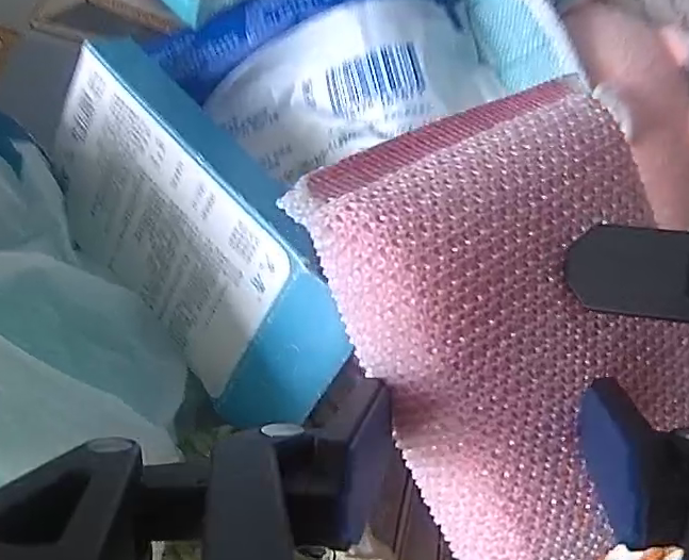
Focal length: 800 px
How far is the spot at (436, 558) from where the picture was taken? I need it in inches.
10.4 in

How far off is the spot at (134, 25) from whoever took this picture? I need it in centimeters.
32.4 cm

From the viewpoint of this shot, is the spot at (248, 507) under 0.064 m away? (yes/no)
no

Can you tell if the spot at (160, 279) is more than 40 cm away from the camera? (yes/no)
no

